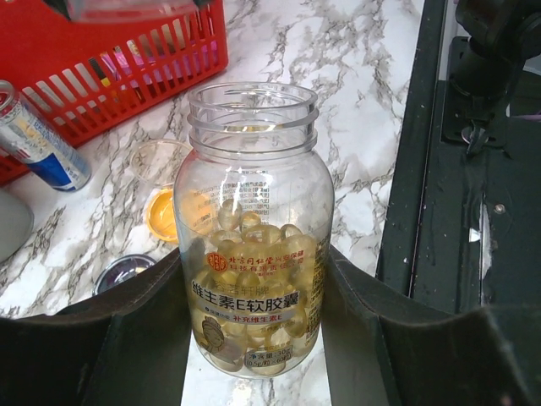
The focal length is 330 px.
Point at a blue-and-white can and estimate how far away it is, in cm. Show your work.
Position in the image: (29, 139)
Opposite edges: (16, 158), (49, 125)
Apparent span = √((49 - 16)² + (158 - 125)²) = 47 px
Real span ≈ 5.0 cm
Distance from the camera = focal length · real span / apparent span = 330 · 5.0 / 47 = 35.1 cm
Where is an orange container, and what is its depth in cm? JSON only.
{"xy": [89, 75], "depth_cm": 38.5}
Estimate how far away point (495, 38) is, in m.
0.327
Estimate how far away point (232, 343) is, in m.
0.103
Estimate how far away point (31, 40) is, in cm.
32.3
